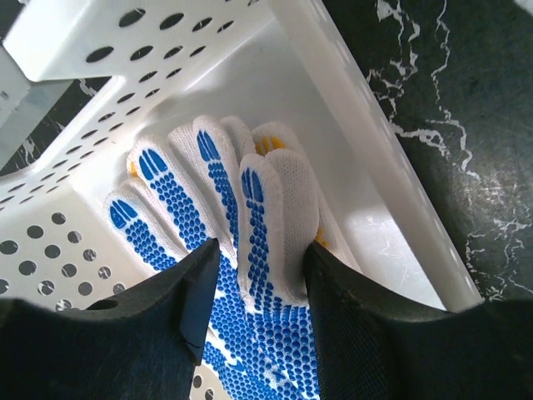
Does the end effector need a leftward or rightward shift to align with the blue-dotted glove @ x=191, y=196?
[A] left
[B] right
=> [A]
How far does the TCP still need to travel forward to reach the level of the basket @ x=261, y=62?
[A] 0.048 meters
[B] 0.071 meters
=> [A]
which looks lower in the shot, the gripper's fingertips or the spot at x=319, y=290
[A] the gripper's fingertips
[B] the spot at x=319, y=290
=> [B]
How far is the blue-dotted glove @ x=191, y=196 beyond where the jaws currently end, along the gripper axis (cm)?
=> 1.8 centimeters
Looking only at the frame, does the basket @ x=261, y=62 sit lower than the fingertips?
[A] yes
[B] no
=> [B]
